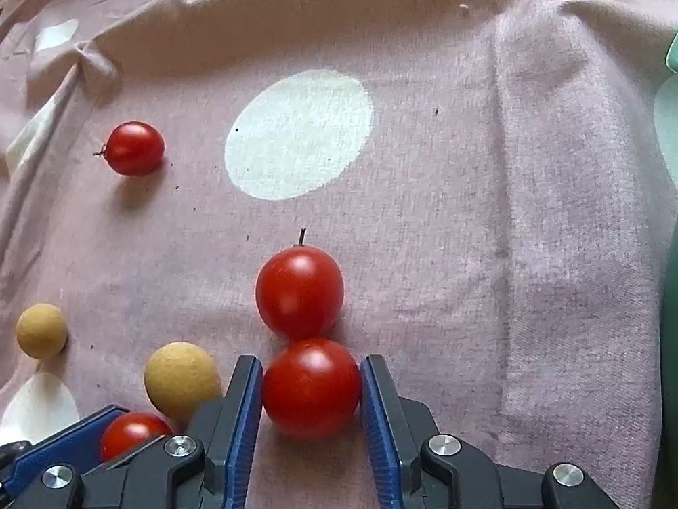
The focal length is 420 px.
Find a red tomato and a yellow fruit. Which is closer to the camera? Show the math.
Red tomato: at (312, 383), depth ~ 10.7 cm
Yellow fruit: at (180, 371), depth ~ 12.8 cm
Depths: 10.7 < 12.8
Closer to the camera: red tomato
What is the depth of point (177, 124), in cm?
20.4
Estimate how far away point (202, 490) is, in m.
0.070
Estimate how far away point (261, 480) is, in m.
0.125
